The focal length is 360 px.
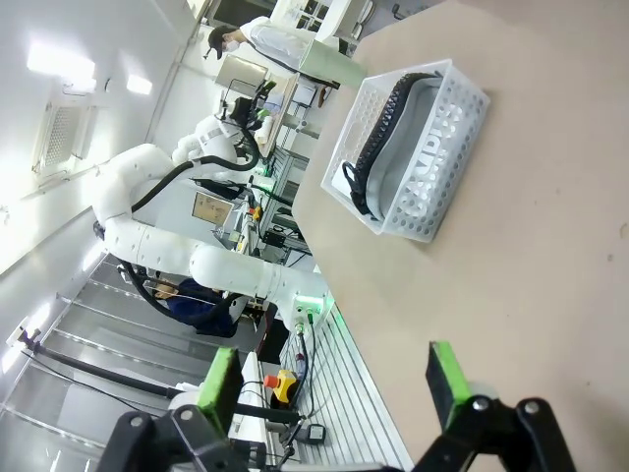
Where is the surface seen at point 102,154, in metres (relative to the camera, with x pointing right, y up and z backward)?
(-2.104, 0.873, -3.020)

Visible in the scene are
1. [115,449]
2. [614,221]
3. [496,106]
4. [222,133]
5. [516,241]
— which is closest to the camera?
[115,449]

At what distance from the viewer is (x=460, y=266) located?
34.7cm

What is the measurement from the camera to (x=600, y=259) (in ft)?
0.646

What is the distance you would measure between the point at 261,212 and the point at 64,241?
2.138 metres

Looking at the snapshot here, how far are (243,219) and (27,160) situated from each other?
169.9 cm

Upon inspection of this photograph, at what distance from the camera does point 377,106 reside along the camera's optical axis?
0.604m

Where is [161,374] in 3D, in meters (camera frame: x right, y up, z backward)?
(-1.542, -1.330, -3.191)

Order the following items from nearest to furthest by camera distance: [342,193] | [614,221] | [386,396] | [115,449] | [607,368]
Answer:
[115,449], [607,368], [614,221], [386,396], [342,193]

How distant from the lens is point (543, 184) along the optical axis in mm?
267

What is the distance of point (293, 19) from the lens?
3.343 metres

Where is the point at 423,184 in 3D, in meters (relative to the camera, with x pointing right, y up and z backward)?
(0.123, 0.066, -0.384)

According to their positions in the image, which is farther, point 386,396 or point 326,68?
point 326,68

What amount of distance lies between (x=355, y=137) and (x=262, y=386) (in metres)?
0.841

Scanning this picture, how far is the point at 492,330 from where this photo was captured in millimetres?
281

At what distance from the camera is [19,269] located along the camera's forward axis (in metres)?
2.102

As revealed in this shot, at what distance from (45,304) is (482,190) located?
3617mm

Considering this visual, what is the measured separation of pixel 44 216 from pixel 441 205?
292.6cm

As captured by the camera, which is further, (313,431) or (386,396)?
(313,431)

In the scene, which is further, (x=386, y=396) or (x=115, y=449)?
(x=386, y=396)

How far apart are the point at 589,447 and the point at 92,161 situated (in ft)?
11.875

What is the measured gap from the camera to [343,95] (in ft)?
3.209

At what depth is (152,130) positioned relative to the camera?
431.4 cm
